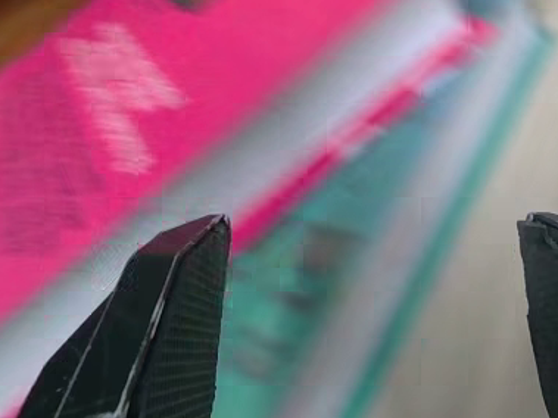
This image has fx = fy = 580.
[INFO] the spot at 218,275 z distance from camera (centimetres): 9.4
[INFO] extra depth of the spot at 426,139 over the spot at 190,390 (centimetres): 8.5
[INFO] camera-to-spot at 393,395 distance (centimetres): 14.1
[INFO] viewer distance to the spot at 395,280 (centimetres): 15.6
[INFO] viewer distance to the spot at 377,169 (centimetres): 16.3
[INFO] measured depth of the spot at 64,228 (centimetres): 15.6
